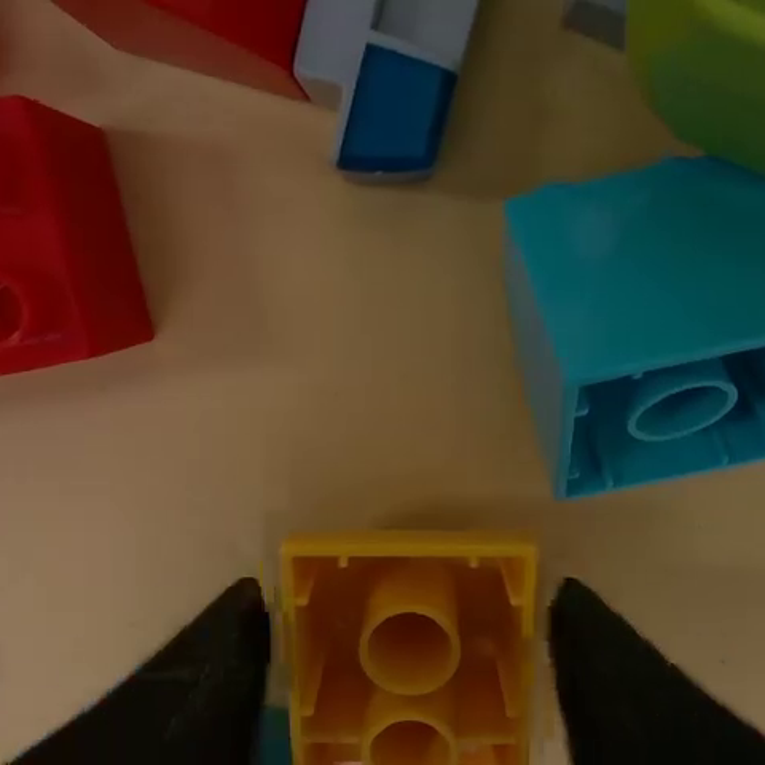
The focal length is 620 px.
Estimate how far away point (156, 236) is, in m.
0.095
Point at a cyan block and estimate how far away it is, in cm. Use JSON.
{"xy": [686, 263], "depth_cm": 7.0}
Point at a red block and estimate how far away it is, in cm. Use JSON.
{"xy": [32, 239], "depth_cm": 7.7}
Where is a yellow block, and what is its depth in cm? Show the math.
Pixel: (410, 547)
Endpoints: (281, 647), (533, 647)
Span in pixels = 533 - 281 = 252 px
True span ≈ 3.4 cm
Distance from the camera = focal length * true span / span in pixels = 620 * 3.4 / 252 = 8.4 cm
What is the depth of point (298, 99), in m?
0.088
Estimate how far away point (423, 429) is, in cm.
9.9
